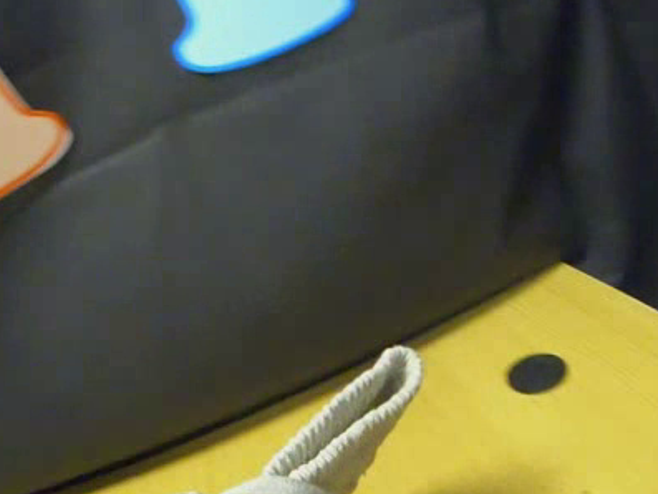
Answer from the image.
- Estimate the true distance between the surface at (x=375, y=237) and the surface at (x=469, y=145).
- About 129 millimetres.
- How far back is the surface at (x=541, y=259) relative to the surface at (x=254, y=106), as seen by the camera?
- About 127 millimetres.
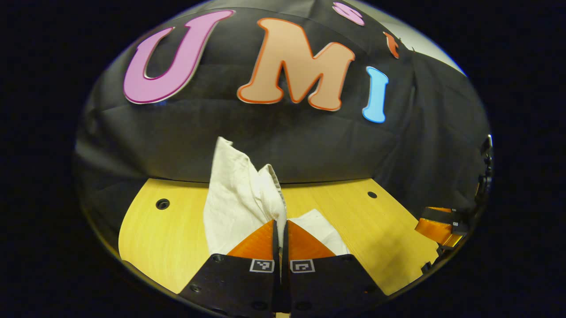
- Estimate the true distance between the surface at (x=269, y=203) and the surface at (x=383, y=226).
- About 487 millimetres.
